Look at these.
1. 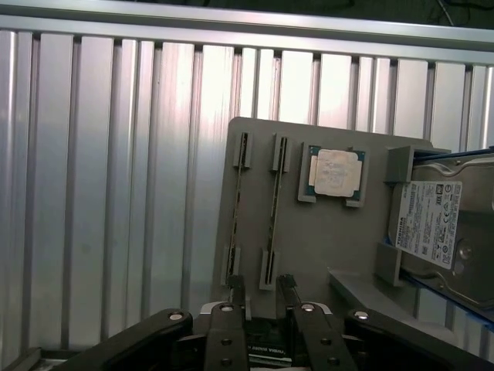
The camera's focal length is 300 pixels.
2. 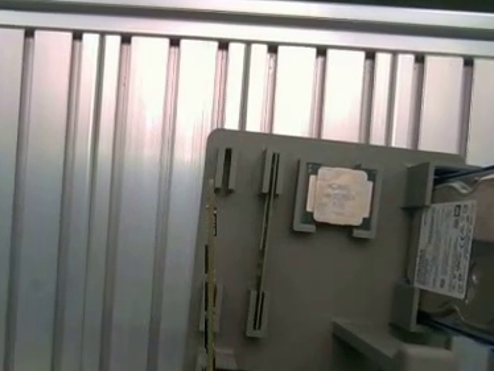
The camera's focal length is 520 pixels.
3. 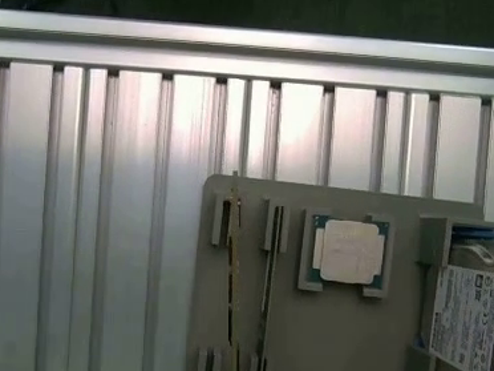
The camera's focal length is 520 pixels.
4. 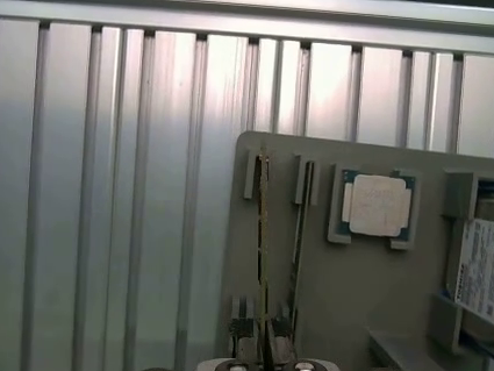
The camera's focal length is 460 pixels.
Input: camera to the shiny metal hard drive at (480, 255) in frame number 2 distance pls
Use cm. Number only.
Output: 32.5
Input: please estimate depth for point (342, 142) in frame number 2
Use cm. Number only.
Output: 43.5
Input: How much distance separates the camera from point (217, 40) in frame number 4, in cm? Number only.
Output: 35.0
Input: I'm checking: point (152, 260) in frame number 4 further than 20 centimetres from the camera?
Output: Yes.
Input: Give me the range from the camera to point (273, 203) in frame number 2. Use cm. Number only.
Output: 42.2
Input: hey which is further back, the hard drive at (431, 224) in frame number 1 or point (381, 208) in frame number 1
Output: point (381, 208) in frame number 1
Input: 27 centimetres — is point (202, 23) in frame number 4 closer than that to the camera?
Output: No.
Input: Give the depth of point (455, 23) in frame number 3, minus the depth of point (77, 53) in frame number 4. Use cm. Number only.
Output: 96.1
